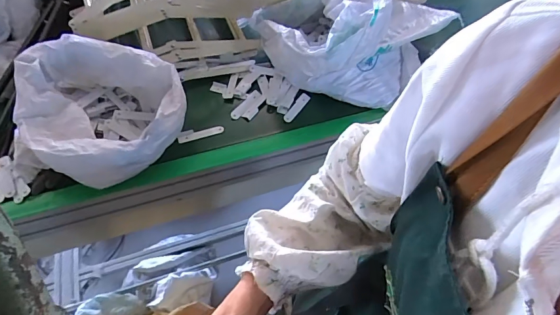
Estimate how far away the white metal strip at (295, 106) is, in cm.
83.8
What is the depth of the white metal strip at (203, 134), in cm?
78.3
